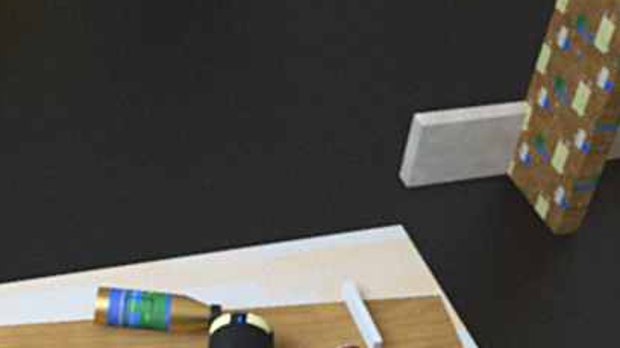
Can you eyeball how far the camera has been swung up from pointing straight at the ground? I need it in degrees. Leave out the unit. 51
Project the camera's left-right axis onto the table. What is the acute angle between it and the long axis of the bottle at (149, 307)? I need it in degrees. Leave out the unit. 0
